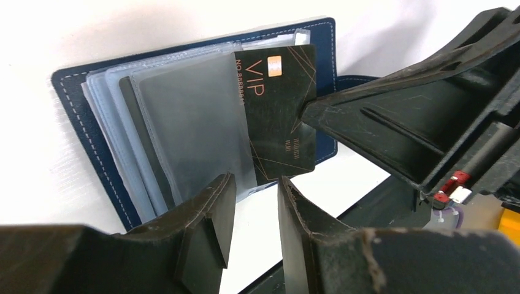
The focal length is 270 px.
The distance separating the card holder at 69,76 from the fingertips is 98 mm.
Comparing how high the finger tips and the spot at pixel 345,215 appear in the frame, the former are higher.
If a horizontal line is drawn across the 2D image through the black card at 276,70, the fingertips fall below it.
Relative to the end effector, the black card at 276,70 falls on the right.
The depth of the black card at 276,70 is 151 mm.
